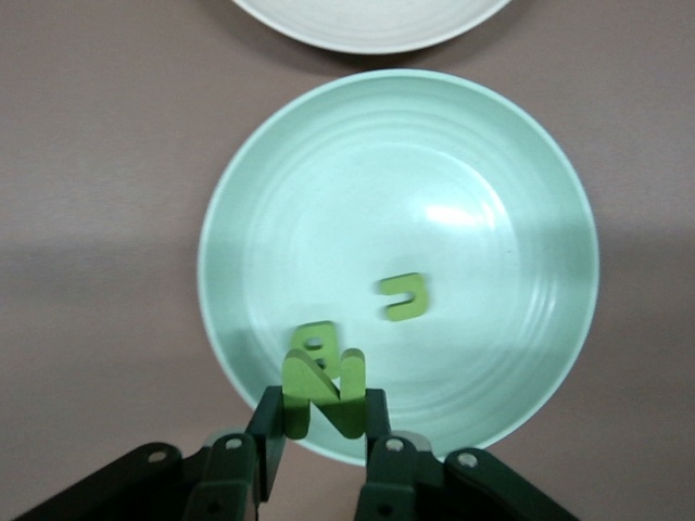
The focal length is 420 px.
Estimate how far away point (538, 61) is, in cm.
22.5
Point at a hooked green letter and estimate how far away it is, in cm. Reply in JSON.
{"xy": [419, 293], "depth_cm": 22.1}
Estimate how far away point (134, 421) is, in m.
0.238
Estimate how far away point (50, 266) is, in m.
0.229
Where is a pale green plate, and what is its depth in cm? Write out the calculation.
Position in the image: (500, 195)
Opposite edges: (210, 204), (594, 305)
Size in the image = √((594 − 210)² + (305 − 204)²) = 397 px
Actual size ≈ 19.6 cm
Distance from the camera = focal length × actual size / size in the image = 420 × 19.6 / 397 = 20.7 cm
